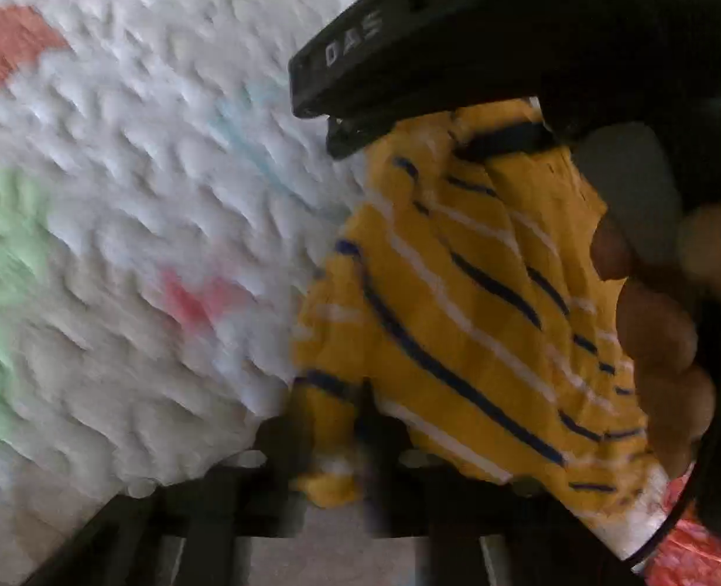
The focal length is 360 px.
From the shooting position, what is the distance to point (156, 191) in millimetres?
111

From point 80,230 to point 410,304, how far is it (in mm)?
119

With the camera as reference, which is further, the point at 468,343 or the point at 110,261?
the point at 468,343

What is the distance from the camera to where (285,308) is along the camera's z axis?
5.12 inches

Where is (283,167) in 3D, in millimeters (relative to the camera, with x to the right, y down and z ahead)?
(-31, -52, 139)

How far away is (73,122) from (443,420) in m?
0.18

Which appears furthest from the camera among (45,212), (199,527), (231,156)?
(231,156)

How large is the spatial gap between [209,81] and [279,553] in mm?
197

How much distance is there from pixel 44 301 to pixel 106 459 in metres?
0.06

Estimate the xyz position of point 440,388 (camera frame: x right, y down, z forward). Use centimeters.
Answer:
(2.8, 3.4, 12.2)

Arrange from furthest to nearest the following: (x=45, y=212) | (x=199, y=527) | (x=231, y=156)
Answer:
(x=231, y=156), (x=45, y=212), (x=199, y=527)

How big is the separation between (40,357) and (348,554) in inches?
5.52

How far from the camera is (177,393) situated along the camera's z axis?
0.345 ft

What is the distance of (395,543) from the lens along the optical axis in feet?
0.44

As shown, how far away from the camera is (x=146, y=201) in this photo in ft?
0.35

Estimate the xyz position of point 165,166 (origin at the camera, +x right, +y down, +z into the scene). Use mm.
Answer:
(-71, -47, 114)

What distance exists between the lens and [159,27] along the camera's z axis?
4.54 inches

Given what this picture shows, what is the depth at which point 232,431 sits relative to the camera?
11.3cm

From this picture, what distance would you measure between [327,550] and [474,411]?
0.268ft

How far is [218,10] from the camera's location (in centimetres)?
13.2

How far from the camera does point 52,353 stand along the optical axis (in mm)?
84

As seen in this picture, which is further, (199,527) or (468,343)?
(468,343)

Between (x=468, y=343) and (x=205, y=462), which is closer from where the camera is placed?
(x=205, y=462)
